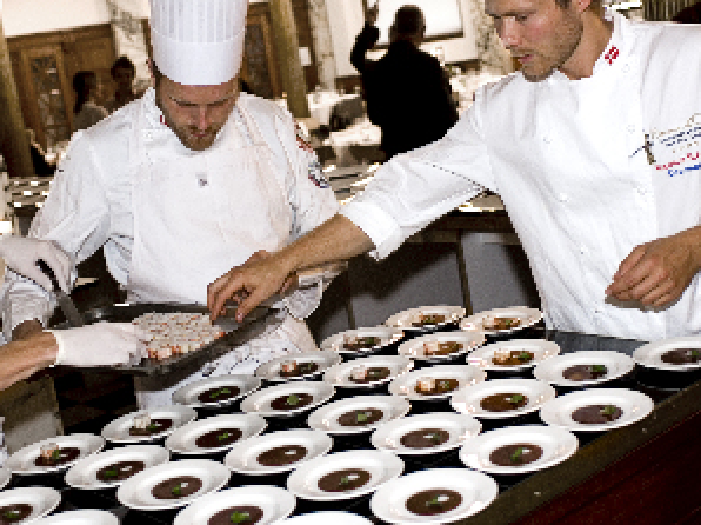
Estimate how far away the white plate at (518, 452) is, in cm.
182.1
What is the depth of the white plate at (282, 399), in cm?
221.8
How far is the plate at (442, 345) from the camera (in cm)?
239.8
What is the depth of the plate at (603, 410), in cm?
190.5
